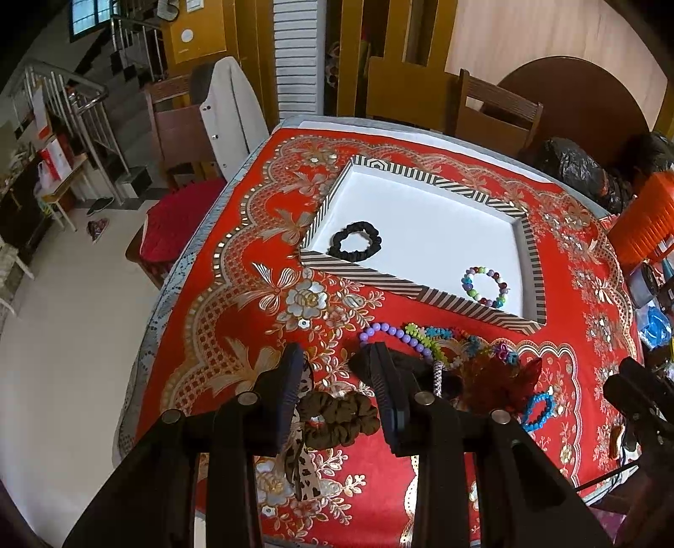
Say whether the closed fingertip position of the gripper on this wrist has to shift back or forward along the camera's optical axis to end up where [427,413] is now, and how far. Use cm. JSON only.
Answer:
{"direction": "back", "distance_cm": 6.1}

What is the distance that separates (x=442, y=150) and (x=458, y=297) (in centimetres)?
43.1

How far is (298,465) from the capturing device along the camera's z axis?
0.591 ft

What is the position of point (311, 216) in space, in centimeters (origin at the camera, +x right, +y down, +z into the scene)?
(-3.8, -9.8, 37.1)

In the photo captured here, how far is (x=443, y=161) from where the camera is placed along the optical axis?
0.49 meters

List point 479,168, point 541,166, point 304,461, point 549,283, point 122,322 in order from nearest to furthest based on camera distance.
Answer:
point 304,461, point 549,283, point 479,168, point 541,166, point 122,322

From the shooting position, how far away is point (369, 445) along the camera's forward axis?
217 mm

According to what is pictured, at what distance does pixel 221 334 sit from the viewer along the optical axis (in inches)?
10.63

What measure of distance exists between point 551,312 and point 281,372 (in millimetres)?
413

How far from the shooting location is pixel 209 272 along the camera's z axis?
1.026 feet

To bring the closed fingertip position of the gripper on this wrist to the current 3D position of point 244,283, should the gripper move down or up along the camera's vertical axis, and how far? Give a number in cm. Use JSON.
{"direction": "up", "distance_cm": 3.5}

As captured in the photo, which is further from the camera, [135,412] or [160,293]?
[160,293]

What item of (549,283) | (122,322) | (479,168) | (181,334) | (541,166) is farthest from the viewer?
(122,322)

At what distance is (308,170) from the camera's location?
0.44 m

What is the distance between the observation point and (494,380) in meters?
0.25

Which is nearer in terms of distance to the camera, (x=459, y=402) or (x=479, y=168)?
(x=459, y=402)

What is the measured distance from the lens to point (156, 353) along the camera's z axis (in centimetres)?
25.0

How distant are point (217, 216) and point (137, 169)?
202.4 centimetres

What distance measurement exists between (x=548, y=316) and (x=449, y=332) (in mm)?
195

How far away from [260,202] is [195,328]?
219 mm

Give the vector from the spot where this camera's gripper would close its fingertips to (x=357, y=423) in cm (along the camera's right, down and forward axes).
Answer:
(1.9, 9.5, 8.5)

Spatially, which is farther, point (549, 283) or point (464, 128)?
point (464, 128)

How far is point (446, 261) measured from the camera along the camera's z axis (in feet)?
1.10

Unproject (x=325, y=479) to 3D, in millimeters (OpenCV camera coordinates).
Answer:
(-11, 189, 196)

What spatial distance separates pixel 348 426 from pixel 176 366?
0.656 ft

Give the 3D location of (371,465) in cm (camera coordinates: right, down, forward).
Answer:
(3.3, 17.7, 20.6)

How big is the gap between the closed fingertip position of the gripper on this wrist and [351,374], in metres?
0.14
